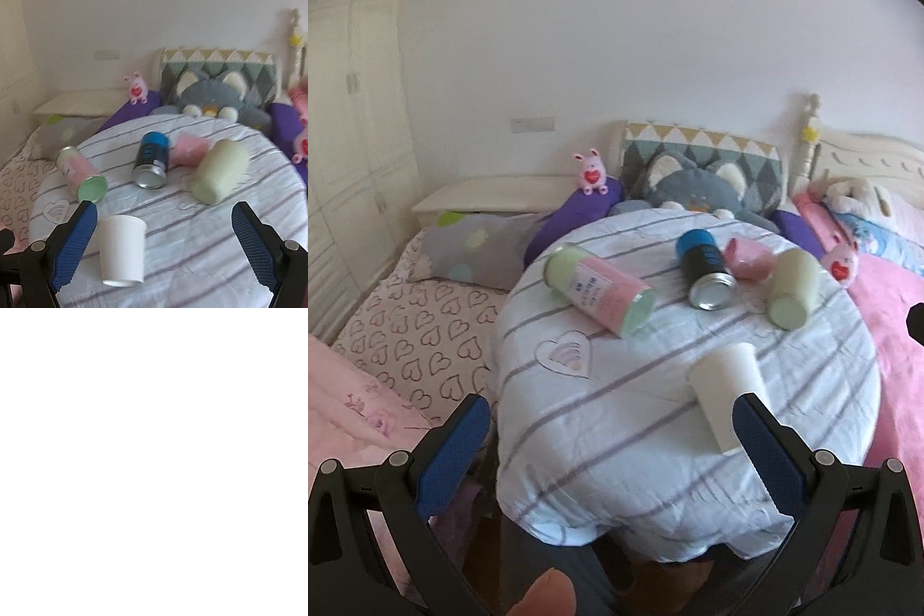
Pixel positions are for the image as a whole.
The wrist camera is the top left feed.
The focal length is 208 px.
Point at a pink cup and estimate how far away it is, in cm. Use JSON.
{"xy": [189, 150], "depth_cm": 39.4}
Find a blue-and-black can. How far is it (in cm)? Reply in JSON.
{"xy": [152, 160], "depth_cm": 36.5}
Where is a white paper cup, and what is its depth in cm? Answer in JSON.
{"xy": [122, 251], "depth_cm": 23.1}
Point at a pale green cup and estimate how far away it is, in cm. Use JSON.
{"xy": [219, 172], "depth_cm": 31.9}
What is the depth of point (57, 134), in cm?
118.5
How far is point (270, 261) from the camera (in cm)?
6.6
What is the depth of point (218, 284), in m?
0.222
